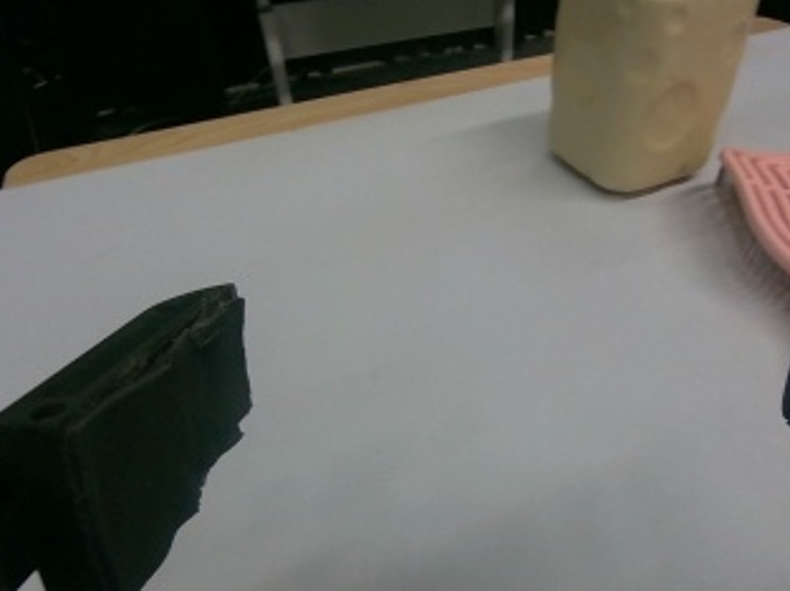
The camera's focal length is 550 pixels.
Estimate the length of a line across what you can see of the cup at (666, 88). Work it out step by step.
Actual span ~ 9.7 cm
Edge pixels: (554, 88), (730, 88)
Span in the image = 730 - 554 = 176 px
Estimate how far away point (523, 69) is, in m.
0.544
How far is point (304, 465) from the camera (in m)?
0.198
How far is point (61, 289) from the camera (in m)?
0.273
